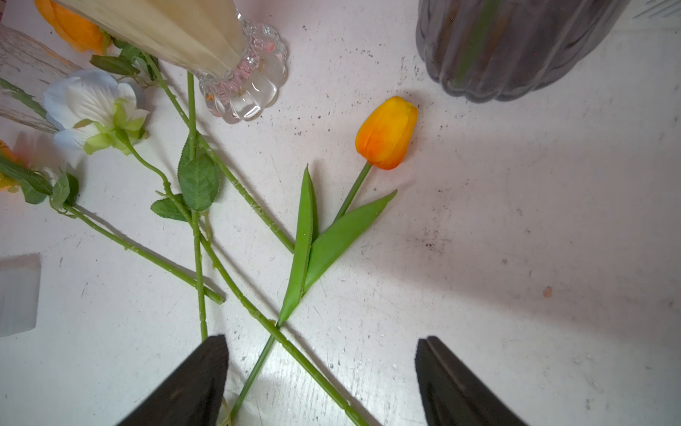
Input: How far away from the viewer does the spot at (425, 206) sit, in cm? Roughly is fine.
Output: 18 cm
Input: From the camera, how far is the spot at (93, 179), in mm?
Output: 276 mm
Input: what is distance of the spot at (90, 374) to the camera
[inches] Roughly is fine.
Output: 10 in
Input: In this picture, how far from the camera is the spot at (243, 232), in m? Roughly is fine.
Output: 0.21 m
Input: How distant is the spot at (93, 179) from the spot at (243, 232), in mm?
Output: 226 mm
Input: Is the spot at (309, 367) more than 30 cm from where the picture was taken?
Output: no
